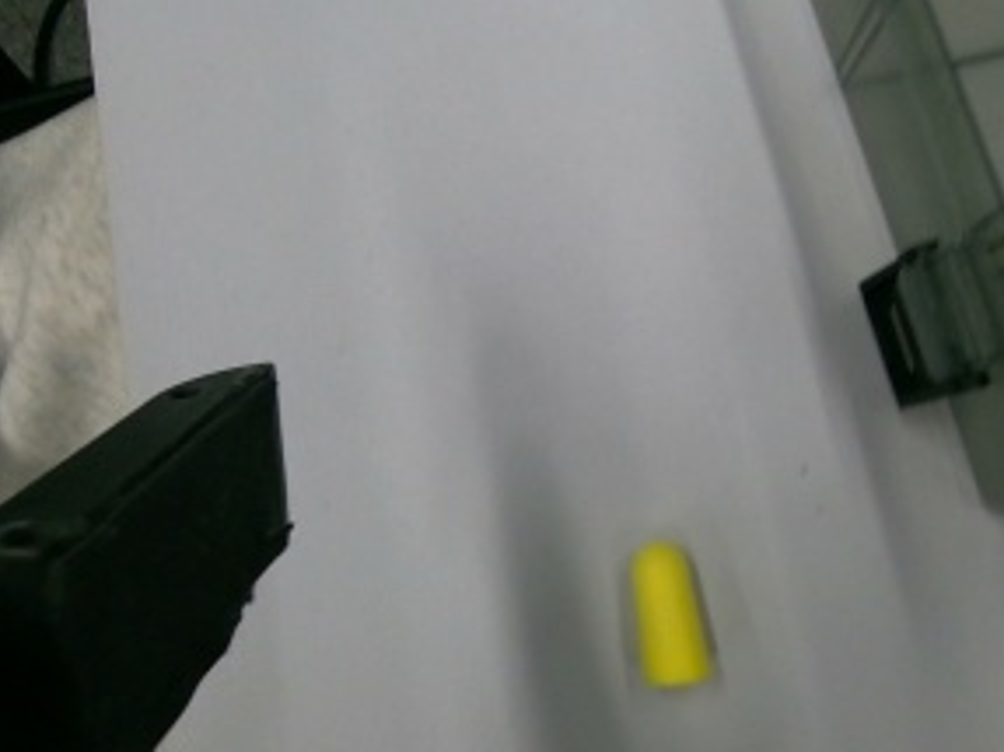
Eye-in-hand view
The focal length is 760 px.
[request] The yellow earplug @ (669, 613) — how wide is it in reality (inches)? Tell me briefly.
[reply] The yellow earplug @ (669, 613): about 0.5 inches.
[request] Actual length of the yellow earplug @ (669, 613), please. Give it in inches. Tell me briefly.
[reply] I'd put the yellow earplug @ (669, 613) at 1.0 inches.
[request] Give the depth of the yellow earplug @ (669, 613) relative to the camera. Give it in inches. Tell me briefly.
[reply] I'd say 5.4 inches.
